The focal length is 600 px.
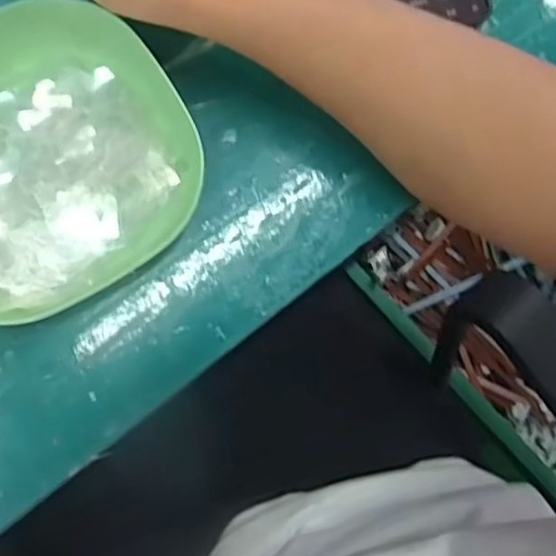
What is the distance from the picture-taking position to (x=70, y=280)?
0.887 feet

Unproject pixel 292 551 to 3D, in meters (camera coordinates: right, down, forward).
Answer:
(0.003, 0.174, 0.448)

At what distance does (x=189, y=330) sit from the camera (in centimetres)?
29.1

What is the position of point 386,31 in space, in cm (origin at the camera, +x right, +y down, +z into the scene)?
(4.5, -10.6, 25.0)

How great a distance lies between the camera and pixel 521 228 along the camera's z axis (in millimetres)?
301

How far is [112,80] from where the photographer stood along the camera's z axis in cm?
28.1

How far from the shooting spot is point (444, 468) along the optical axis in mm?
510

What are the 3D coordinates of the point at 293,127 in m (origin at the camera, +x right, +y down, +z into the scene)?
(0.007, -0.081, 0.313)

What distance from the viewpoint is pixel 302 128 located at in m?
0.31

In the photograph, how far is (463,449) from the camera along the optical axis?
690 mm

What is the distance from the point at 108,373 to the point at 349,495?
250 millimetres

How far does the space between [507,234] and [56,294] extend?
0.21 meters

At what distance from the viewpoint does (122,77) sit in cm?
28.2

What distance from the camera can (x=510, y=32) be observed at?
1.142ft
